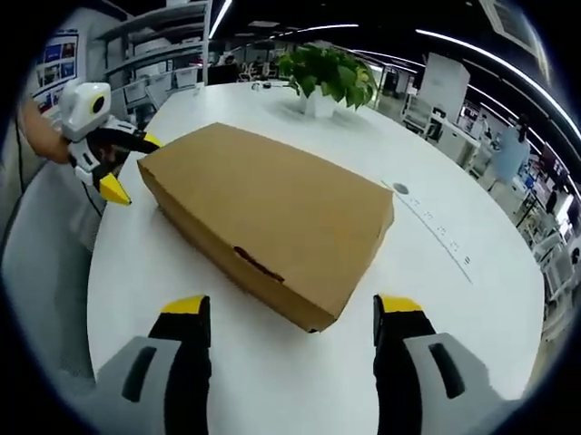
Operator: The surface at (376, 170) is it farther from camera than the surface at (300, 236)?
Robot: yes
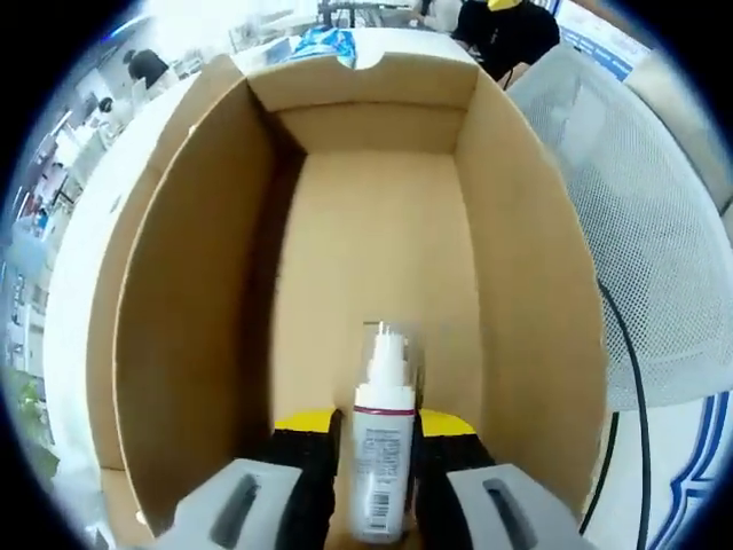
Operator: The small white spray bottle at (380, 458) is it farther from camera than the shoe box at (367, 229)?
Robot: no
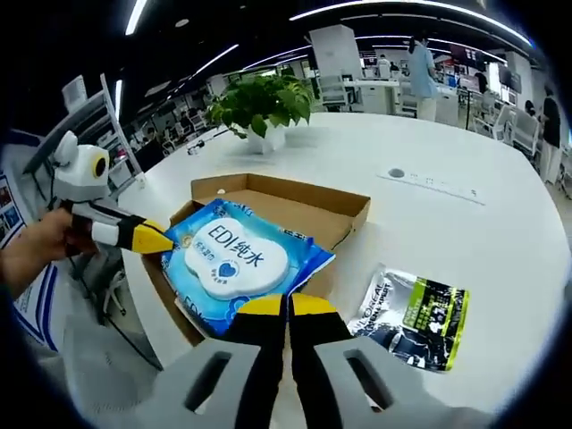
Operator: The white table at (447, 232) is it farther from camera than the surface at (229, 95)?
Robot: no
